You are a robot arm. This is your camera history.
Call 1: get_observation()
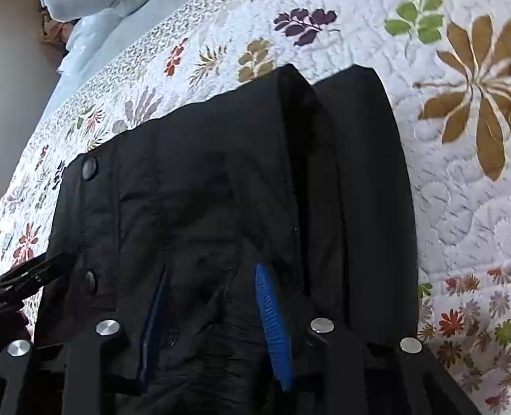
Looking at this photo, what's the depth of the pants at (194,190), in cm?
Maybe 14.7 cm.
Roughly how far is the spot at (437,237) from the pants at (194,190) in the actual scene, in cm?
About 13.3 cm apart.
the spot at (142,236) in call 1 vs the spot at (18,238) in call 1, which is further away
The farther one is the spot at (18,238) in call 1.
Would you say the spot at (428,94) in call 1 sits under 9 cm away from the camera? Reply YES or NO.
NO
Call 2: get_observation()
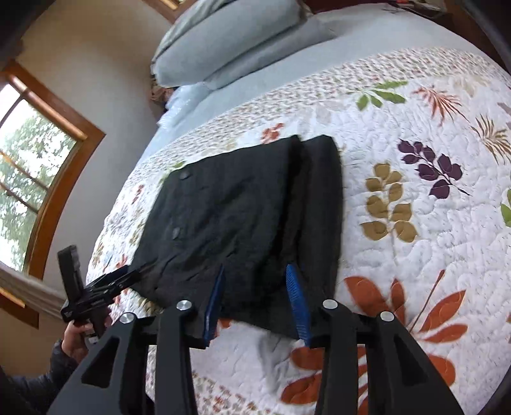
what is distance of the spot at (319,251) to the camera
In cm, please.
I'd say 15.8 cm.
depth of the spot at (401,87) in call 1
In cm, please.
About 18.4 cm.
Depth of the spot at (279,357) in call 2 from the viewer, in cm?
15.0 cm or so.
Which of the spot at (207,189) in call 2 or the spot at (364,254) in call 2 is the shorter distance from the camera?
It looks like the spot at (364,254) in call 2 is nearer.
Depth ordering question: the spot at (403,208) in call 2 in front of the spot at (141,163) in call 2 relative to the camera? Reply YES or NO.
YES
